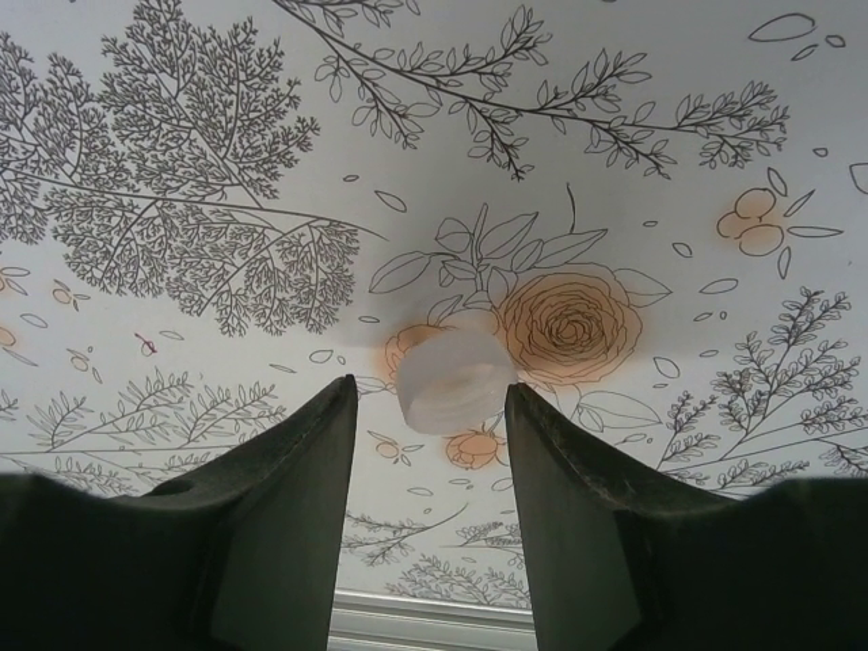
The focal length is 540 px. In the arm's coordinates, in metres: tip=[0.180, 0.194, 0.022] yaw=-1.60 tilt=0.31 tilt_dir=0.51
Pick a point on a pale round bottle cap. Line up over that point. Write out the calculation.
Pale round bottle cap: at (450, 380)
Spot straight below the gripper: (430, 391)
Offset right in the image ≈ 0.006 m
Offset up in the image ≈ 0.009 m
Image right, in the arm's axes = (cos(yaw), sin(yaw)) = (cos(-1.60), sin(-1.60)) = (-0.029, -1.000)
Image up, in the arm's axes = (-sin(yaw), cos(yaw)) = (1.000, -0.029)
Move = offset right × image right + offset up × image up = 0.006 × (-0.029, -1.000) + 0.009 × (1.000, -0.029) = (0.009, -0.006) m
Target = tip + move = (0.180, 0.194) + (0.009, -0.006) = (0.189, 0.188) m
Distance to move = √(0.009² + (-0.006)²) = 0.011 m
Lined up before the move (within 0.02 m)? 0.011 < 0.02, so yes
